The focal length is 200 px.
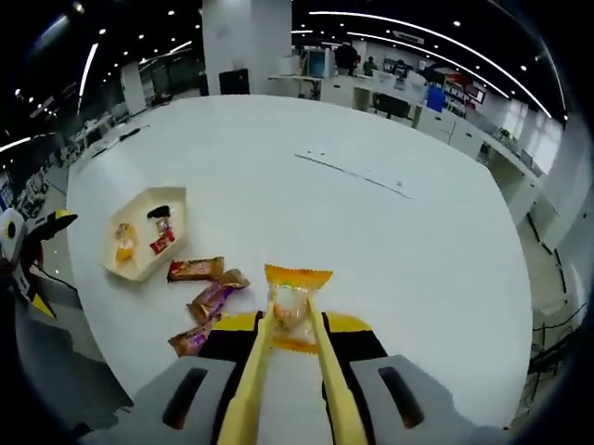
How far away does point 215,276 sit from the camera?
0.779 ft

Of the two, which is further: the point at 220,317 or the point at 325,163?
the point at 325,163

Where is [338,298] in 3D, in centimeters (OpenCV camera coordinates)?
(5.7, 9.1, 23.2)

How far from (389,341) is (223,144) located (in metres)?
0.597

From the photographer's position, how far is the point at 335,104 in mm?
1933

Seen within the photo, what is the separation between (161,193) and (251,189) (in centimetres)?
19.1

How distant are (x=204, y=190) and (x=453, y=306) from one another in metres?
0.497

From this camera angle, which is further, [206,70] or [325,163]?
[206,70]

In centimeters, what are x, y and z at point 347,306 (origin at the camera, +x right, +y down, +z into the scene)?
(6.7, 10.0, 22.4)

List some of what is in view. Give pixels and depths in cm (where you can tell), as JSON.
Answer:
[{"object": "orange-edged clear snack packet", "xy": [295, 308]}, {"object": "tray", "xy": [140, 209], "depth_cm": 31.9}]

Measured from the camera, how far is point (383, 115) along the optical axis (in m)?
2.659

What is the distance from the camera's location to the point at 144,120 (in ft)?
3.061

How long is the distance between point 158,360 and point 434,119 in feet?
7.965

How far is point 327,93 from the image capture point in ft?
6.108

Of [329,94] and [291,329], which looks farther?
[329,94]

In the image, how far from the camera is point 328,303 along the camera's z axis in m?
0.227

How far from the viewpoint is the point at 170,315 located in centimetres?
20.4

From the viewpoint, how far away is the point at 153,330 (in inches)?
7.29
